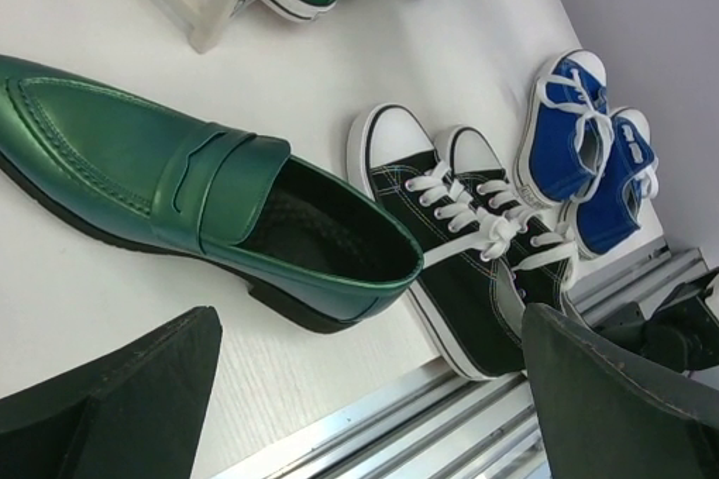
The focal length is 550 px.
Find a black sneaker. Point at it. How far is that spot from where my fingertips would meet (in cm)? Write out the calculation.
Where the fingertips would meet: pixel (368, 319), depth: about 14.9 cm
Black sneaker: pixel (465, 297), depth: about 44.2 cm
Ahead = object depth - fingertip depth = 44.2 - 14.9 = 29.3 cm
Right of the fingertips: about 8.0 cm
Down from the fingertips: about 2.0 cm
Straight-line distance = sqrt(ahead^2 + right^2 + down^2) = sqrt(29.3^2 + 8.0^2 + 2.0^2) = 30.4 cm
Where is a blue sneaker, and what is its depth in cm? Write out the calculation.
Location: (563, 155)
Edges: (527, 121), (611, 141)
Size in the image = sqrt((611 - 527)^2 + (141 - 121)^2) = 86 px
Actual size: about 9.0 cm
Distance from the camera = focal length * actual size / size in the image = 550 * 9.0 / 86 = 57.6 cm
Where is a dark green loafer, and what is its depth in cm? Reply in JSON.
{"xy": [150, 178], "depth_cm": 31.4}
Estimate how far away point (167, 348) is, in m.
0.112
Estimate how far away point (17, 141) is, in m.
0.298
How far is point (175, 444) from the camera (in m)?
0.117
